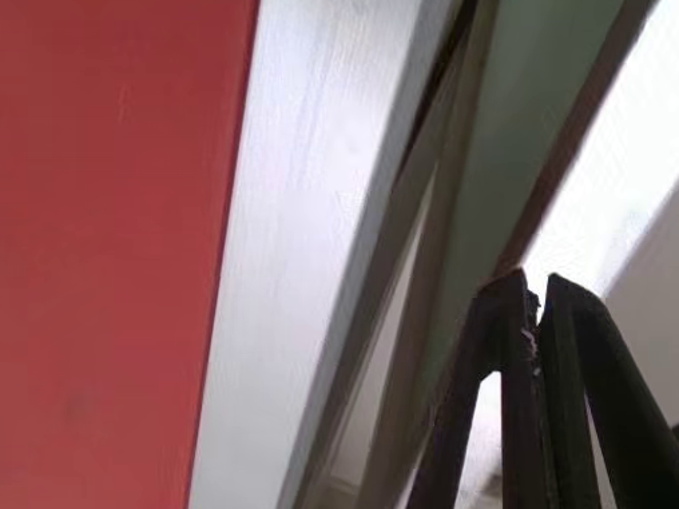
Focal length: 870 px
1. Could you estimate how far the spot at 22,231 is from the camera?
190 millimeters from the camera.
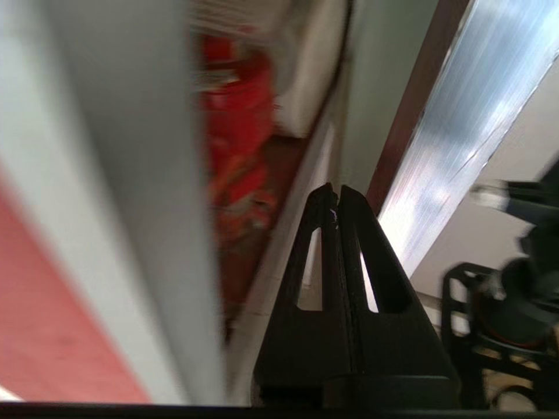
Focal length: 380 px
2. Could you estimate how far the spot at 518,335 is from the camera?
410 millimeters from the camera.
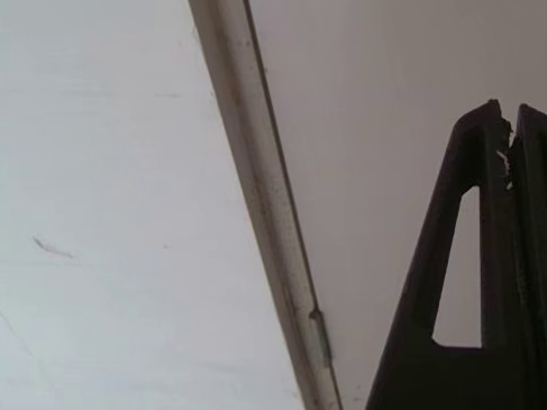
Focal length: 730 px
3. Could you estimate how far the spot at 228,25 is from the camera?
617 millimeters from the camera.
